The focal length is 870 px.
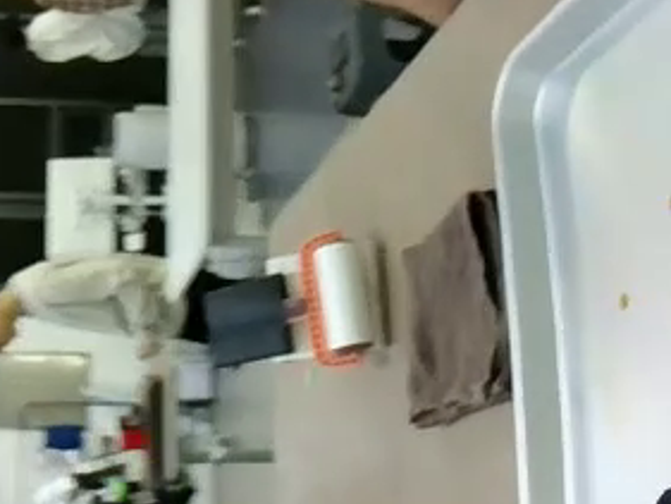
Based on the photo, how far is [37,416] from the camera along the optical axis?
18.739 ft

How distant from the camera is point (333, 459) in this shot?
0.99 meters

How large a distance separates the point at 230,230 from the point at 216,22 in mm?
544

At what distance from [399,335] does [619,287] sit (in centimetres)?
34.7

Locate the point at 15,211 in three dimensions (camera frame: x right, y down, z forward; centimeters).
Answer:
(-247.6, -32.8, 645.8)

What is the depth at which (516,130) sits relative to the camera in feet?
1.91

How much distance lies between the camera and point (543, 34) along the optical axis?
53.2cm

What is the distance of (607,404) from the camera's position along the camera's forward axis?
1.607 feet

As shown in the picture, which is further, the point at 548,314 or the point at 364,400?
the point at 364,400

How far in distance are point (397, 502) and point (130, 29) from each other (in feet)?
18.12

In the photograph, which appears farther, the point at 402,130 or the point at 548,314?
the point at 402,130

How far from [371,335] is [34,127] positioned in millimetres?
6441

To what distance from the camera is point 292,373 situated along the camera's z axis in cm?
117.2

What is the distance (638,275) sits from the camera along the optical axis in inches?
18.52

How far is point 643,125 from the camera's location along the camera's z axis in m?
0.47

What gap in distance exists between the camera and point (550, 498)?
20.42 inches

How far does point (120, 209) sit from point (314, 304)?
460.1 cm

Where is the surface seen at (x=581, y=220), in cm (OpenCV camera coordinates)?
(15.3, -2.0, 52.6)

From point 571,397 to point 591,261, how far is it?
0.280 ft

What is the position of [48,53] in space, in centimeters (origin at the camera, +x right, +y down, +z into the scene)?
(-193.5, -137.2, 563.5)
